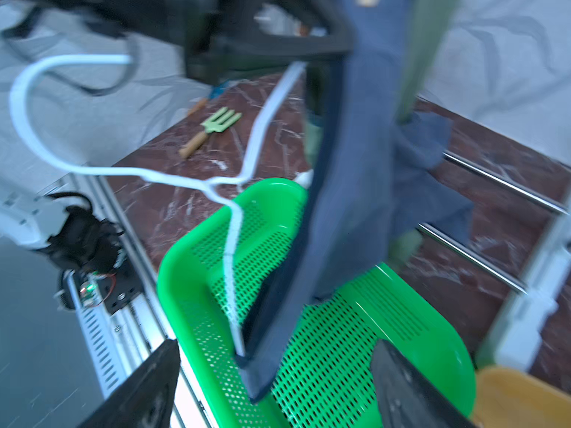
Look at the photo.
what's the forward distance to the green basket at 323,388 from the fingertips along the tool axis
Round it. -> 0.15m
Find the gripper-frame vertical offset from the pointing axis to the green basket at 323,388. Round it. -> down: 0.28m
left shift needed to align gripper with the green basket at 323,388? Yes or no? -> no
